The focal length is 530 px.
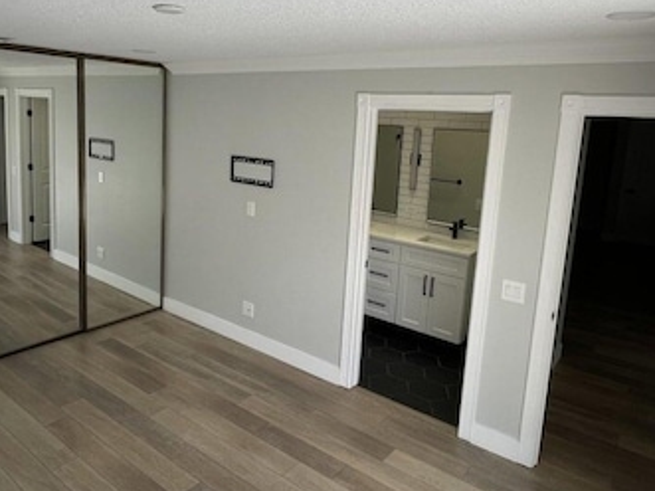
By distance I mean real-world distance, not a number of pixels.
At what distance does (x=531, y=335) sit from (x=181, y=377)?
2354 mm

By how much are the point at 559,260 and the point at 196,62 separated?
9.99ft

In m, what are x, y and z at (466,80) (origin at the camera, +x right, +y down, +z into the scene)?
(0.79, -0.97, 3.09)

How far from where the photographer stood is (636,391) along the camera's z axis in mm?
4241

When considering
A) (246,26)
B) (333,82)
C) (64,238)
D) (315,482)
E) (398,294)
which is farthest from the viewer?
(64,238)

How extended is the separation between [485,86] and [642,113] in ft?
2.53

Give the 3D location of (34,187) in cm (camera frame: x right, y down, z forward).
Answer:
(-340, -69, 583)

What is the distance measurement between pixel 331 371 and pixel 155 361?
4.41 ft

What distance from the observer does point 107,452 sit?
9.77ft

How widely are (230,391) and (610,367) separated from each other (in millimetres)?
3047

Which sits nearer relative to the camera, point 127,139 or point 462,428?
point 462,428

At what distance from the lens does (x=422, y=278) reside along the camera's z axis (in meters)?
4.56

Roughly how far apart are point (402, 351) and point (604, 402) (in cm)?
144

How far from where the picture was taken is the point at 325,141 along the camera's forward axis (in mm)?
3691

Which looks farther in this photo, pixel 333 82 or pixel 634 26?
pixel 333 82

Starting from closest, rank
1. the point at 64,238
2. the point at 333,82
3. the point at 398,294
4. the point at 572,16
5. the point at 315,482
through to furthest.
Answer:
the point at 572,16 < the point at 315,482 < the point at 333,82 < the point at 398,294 < the point at 64,238

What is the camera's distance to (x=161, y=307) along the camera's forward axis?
5028 millimetres

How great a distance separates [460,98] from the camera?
10.3ft

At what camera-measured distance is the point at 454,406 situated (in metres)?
3.78

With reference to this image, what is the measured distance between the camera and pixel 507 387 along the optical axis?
3.27 m

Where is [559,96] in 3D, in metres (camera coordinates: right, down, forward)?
(1.20, -0.80, 2.85)

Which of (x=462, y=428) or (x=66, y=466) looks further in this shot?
(x=462, y=428)

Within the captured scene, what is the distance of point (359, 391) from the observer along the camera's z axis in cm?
390
